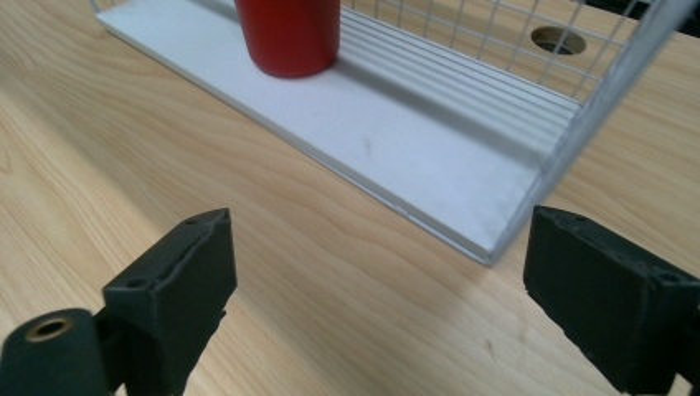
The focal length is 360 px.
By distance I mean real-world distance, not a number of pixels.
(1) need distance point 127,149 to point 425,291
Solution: 22.5 centimetres
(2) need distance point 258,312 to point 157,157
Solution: 13.9 centimetres
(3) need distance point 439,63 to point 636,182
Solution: 16.5 centimetres
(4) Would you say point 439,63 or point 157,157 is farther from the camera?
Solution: point 439,63
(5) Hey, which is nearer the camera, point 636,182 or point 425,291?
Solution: point 425,291
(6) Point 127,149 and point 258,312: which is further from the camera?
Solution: point 127,149
